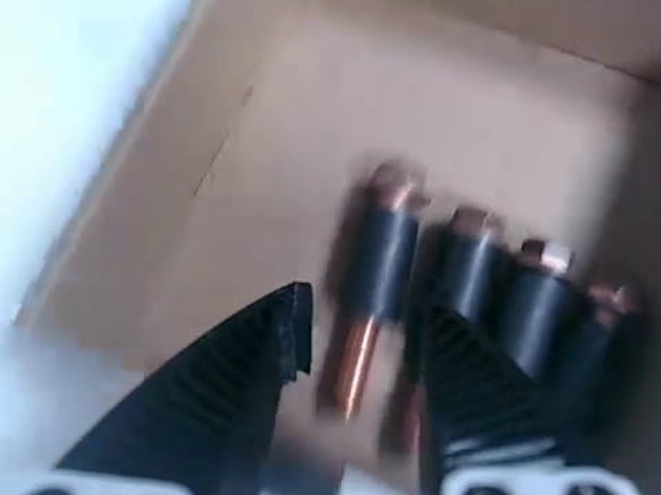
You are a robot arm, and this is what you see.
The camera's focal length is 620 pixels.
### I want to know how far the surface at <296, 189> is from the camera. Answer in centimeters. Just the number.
19.8

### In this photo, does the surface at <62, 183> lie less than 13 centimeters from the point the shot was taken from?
No.

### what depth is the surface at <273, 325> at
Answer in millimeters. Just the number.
122

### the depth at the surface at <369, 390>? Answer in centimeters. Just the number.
18.2

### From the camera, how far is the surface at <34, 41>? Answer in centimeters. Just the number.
21.8

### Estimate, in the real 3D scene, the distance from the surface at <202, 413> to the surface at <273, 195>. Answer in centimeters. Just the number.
11.0

